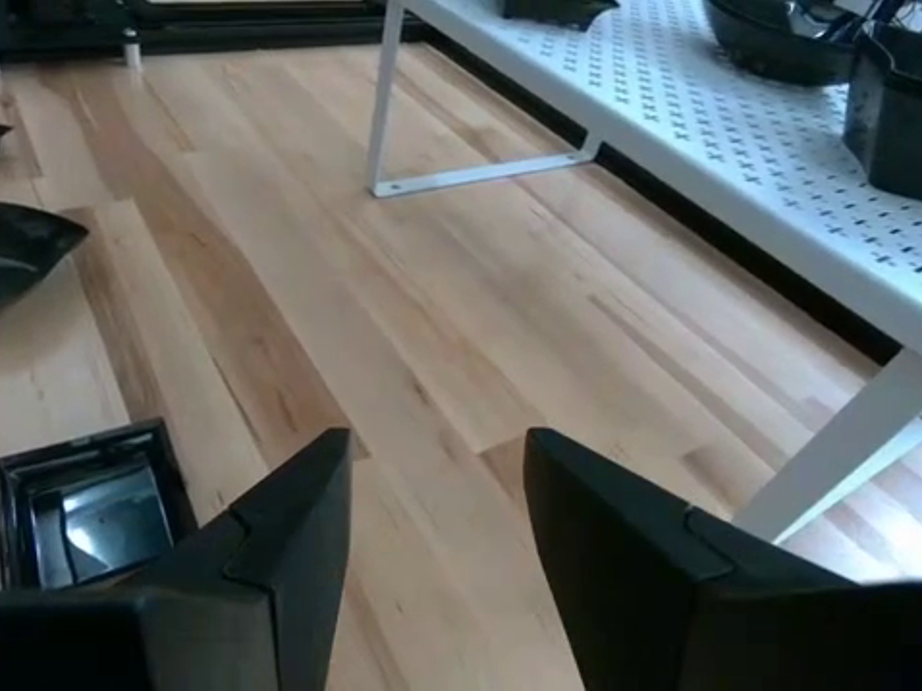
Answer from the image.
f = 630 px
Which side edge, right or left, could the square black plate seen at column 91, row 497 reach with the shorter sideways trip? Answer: left
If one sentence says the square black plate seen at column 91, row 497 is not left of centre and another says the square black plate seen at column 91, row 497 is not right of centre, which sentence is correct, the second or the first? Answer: the second
